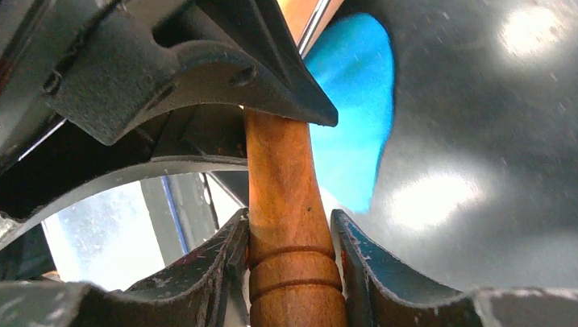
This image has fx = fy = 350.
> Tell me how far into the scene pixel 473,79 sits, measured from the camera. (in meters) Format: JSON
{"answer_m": 0.164}
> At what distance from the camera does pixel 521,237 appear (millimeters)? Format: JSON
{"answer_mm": 166}
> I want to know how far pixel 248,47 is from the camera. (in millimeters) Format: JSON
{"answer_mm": 118}
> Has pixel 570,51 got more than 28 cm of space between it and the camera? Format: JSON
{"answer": false}
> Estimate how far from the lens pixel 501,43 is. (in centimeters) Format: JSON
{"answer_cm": 15.3}
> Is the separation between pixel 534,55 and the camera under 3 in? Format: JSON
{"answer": false}
